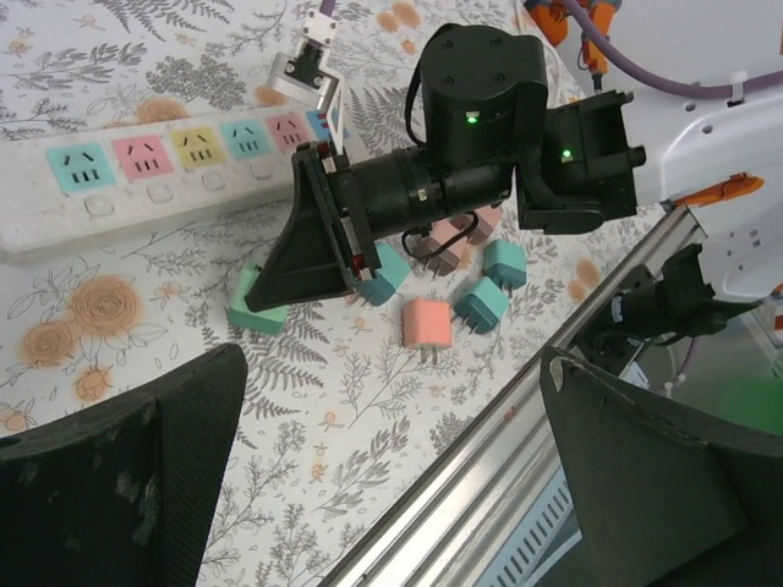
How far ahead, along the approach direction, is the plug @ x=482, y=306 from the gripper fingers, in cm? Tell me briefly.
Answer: Something like 21.6 cm.
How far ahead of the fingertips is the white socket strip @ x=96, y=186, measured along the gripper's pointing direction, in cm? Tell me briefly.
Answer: 19.0 cm forward.
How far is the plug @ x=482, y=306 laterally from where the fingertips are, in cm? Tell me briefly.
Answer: Probably 9.1 cm to the right.
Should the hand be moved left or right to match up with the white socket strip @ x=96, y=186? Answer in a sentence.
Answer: I'm going with left.
